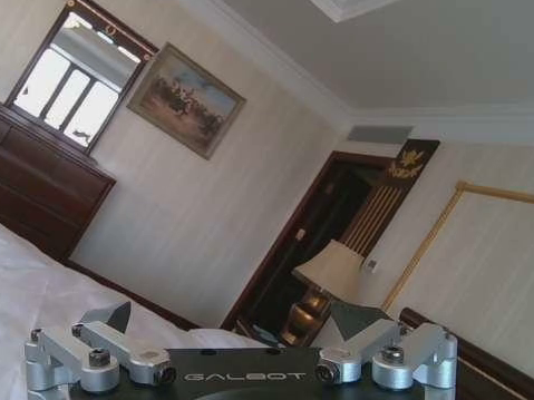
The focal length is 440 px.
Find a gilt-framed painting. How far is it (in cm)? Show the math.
Position in the image: (180, 97)
Opposite edges: (146, 73), (228, 127)
Apparent span = √((228 - 146)² + (127 - 73)²) = 98 px
Real span ≈ 78.3 cm
Distance from the camera = focal length · real span / apparent span = 440 · 78.3 / 98 = 351.6 cm
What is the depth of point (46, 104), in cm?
319.0
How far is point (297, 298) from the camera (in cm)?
381.2
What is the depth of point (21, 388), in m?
0.79
